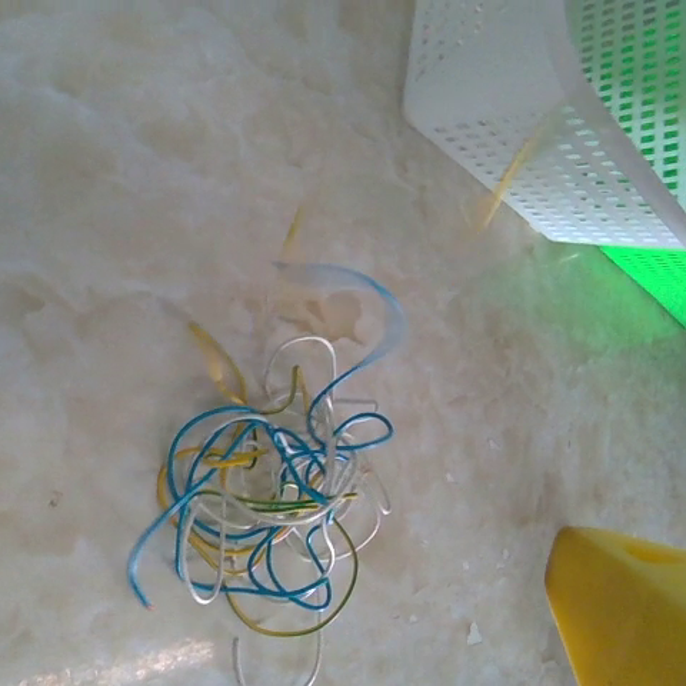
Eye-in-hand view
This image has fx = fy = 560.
With depth held fixed, what translation aligns the gripper with the white basket at (502, 70)? (in centimeters) No need to be exact. Format: JSON Count left and down as positive.
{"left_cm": -11, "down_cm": -7}
How far forward is the white basket at (502, 70), measured from the fingertips along where the gripper points? (in centimeters) No need to be exact. Format: JSON
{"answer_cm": 21}
